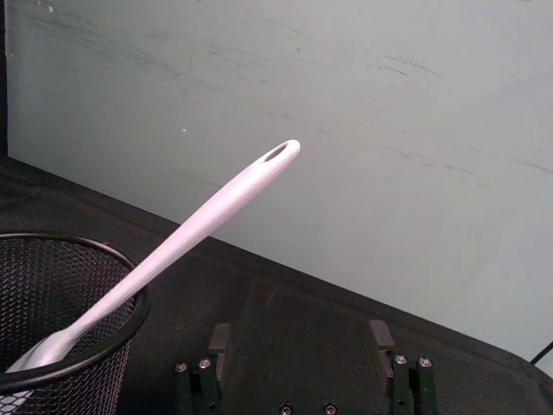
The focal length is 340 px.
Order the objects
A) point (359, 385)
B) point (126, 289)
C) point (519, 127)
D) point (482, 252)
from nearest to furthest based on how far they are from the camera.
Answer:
point (126, 289)
point (359, 385)
point (519, 127)
point (482, 252)

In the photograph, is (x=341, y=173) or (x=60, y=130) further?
(x=60, y=130)

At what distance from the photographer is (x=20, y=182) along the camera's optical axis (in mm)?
390

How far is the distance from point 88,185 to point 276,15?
1.844 feet

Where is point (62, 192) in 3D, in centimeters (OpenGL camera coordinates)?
(-25.0, 1.8, -39.6)

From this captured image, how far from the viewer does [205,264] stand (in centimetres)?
35.9

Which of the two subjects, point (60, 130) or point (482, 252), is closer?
point (482, 252)

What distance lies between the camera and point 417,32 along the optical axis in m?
0.57

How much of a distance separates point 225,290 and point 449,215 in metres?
0.51

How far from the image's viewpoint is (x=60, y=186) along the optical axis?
15.97 inches

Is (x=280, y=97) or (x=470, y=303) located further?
(x=470, y=303)

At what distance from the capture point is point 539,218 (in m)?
0.63

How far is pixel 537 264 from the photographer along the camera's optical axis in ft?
2.14

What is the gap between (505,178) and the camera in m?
0.62

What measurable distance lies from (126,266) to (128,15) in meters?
0.67

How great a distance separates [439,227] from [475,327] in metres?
0.25

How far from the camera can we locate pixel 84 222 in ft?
1.18

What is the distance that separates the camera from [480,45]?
21.98 inches

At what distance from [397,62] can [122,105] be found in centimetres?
55.3

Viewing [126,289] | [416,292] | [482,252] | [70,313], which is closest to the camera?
[126,289]

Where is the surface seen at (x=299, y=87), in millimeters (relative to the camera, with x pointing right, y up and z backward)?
(44, 225, -636)

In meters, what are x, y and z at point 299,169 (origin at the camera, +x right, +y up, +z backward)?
(0.047, 0.078, -0.685)

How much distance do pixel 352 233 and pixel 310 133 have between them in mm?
223
